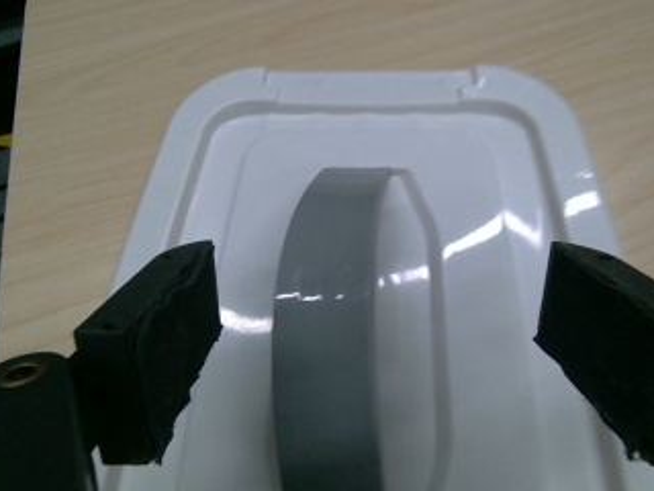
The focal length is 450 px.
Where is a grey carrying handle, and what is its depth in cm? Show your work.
Pixel: (325, 432)
Opposite edges: (275, 327), (373, 330)
Span in pixels = sqrt((373 - 275)^2 + (330 - 327)^2) = 98 px
Physical span ≈ 2.3 cm
Depth = focal length * physical span / span in pixels = 450 * 2.3 / 98 = 10.6 cm
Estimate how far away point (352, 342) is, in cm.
10.3
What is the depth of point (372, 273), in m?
0.111
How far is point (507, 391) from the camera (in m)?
0.139
